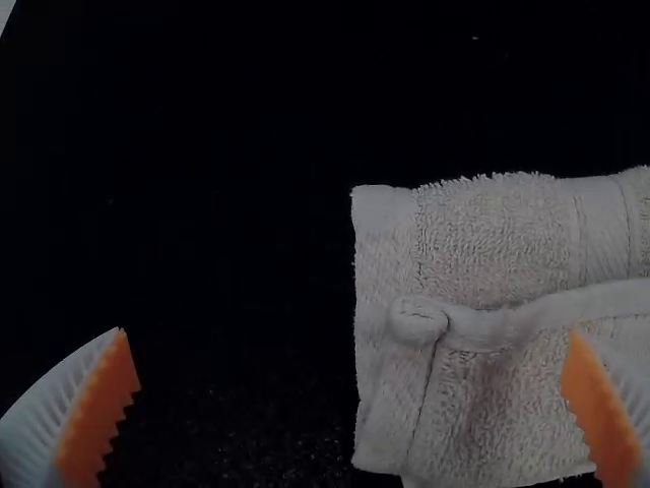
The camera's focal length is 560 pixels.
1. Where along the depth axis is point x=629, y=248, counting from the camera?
151 mm
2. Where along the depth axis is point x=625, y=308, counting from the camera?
149 mm
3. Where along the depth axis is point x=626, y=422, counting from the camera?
83 mm
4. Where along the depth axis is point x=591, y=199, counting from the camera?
157 mm
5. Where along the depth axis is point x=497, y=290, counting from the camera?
153 mm
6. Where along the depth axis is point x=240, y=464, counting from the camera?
183 mm
